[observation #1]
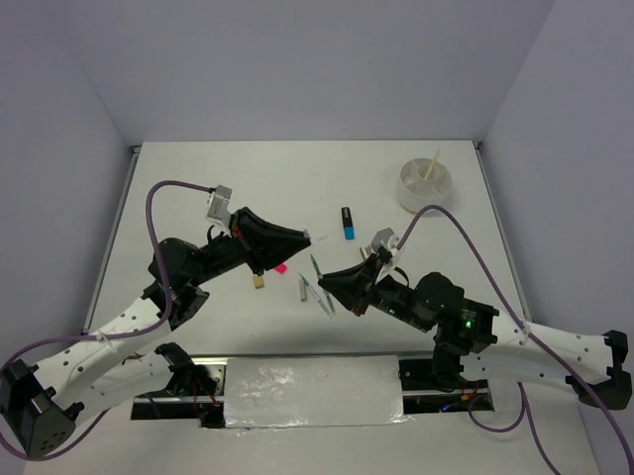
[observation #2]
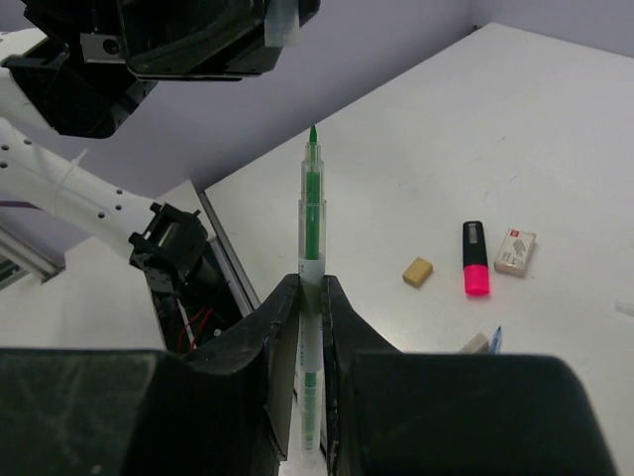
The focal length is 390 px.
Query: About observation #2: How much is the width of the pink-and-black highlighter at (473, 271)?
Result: 2.6 cm
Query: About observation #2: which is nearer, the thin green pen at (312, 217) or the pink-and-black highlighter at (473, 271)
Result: The thin green pen
